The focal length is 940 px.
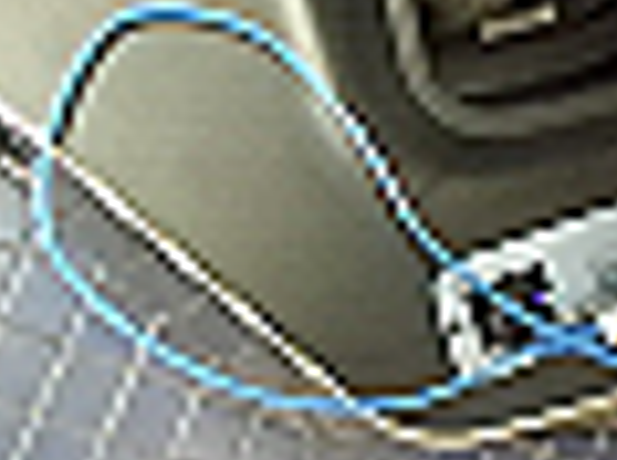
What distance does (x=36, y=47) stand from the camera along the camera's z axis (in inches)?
14.01

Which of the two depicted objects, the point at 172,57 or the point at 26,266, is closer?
the point at 172,57

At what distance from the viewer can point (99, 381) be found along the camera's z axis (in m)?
0.679

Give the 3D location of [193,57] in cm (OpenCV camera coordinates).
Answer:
(-4.4, -6.7, 36.9)

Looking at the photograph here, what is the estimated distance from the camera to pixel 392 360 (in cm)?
38.6

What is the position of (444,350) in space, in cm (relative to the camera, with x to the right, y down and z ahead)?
(5.7, 5.1, 39.2)

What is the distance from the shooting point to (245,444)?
71.2cm

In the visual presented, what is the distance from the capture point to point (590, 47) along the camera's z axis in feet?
1.478

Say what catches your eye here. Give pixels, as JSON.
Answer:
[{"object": "blue cable", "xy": [298, 57]}]

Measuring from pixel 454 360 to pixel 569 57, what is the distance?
0.162m

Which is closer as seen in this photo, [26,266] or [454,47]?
[454,47]

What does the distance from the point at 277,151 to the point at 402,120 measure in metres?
0.053

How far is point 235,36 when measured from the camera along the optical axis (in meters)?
0.373

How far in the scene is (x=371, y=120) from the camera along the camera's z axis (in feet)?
1.249

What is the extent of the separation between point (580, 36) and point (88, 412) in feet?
1.416

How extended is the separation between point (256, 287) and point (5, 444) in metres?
0.375

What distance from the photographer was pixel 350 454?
2.408 ft

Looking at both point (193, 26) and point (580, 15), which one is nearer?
point (193, 26)
